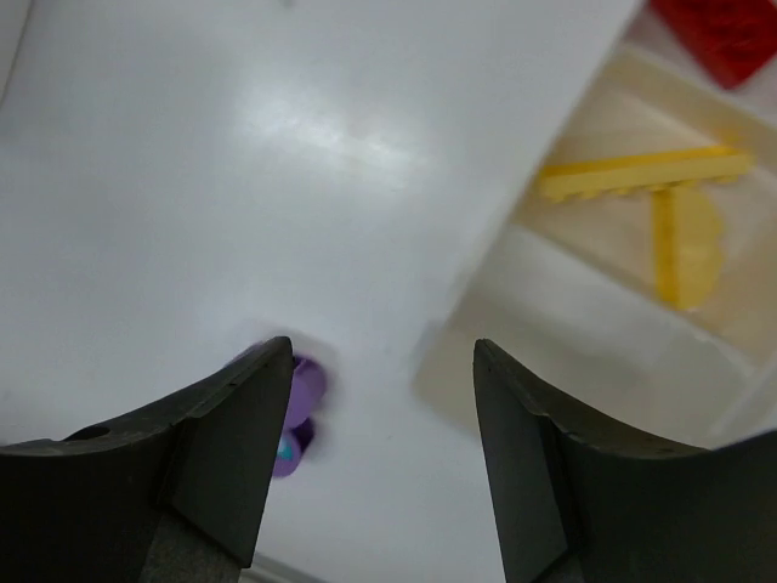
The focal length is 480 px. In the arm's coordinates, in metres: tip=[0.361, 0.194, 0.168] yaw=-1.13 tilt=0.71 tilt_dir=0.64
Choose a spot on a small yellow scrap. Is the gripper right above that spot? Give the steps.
Small yellow scrap: pixel (659, 170)
Spot straight below the gripper: (433, 276)
Gap right in the picture ~ 0.113 m
Gap up in the picture ~ 0.061 m
Picture right, in the arm's axes = (cos(yaw), sin(yaw)) = (cos(-1.13), sin(-1.13)) = (0.427, -0.904)
Picture up, in the arm's axes = (-sin(yaw), cos(yaw)) = (0.904, 0.427)
Move = gap right * picture right + gap up * picture up = 0.113 * (0.427, -0.904) + 0.061 * (0.904, 0.427) = (0.103, -0.076) m
Goal = tip + move = (0.361, 0.194) + (0.103, -0.076) = (0.464, 0.118) m
Length of the move = sqrt(0.103**2 + (-0.076)**2) = 0.128 m
Lined up (within 0.02 m)? 0.128 >= 0.02, so no
